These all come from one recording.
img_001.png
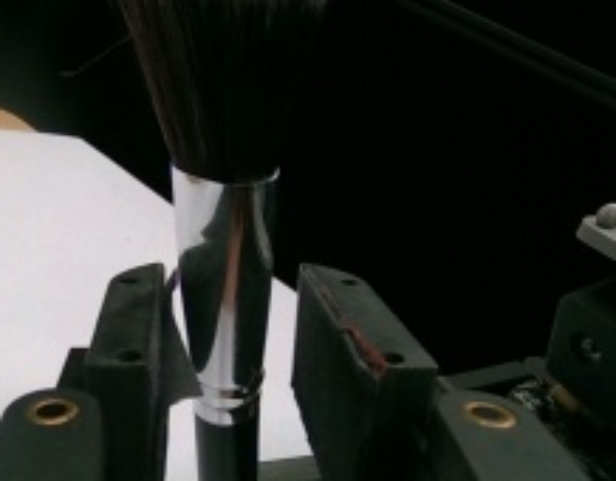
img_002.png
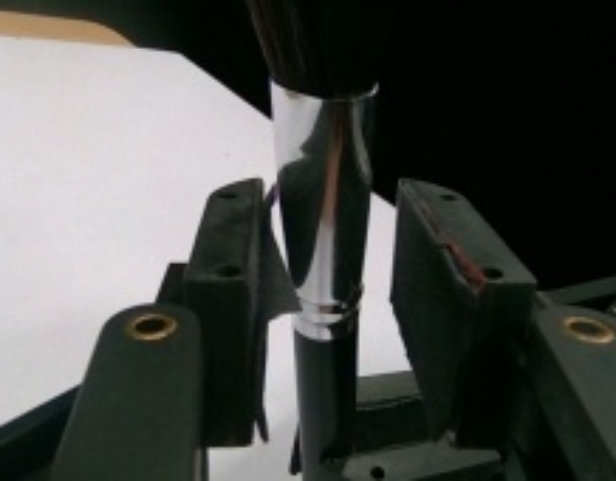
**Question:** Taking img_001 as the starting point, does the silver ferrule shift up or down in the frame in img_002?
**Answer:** Up.

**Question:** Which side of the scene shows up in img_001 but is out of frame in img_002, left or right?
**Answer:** Right.

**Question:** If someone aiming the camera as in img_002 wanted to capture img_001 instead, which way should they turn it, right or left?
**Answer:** Right.

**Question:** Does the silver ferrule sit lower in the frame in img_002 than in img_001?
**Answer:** No.

